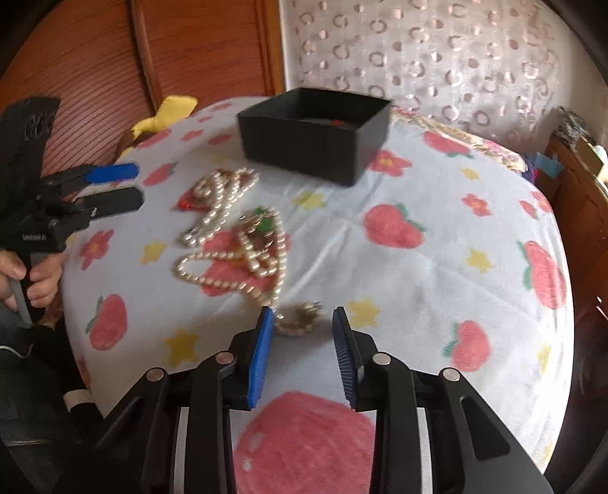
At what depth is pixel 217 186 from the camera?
18.9cm

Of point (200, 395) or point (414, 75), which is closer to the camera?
point (200, 395)

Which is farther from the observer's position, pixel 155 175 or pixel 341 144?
pixel 155 175

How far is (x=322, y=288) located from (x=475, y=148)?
118.3 centimetres

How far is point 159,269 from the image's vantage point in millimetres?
157

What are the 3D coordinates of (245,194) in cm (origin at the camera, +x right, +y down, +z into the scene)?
(-5.2, -5.6, 20.2)

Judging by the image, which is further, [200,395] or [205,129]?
[205,129]

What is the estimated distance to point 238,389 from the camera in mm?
62

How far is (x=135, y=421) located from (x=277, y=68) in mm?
2425

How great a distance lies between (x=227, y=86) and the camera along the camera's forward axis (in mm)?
877

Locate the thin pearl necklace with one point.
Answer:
(243, 258)

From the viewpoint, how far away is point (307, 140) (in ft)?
0.60

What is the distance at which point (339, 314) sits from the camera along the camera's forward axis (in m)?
0.11

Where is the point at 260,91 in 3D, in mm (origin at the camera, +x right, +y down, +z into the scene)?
(-243, -934, 1074)

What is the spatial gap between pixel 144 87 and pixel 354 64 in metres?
1.70

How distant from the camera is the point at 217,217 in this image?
0.18m

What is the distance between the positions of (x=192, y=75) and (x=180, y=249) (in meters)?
1.00

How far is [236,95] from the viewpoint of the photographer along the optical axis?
37.66 inches
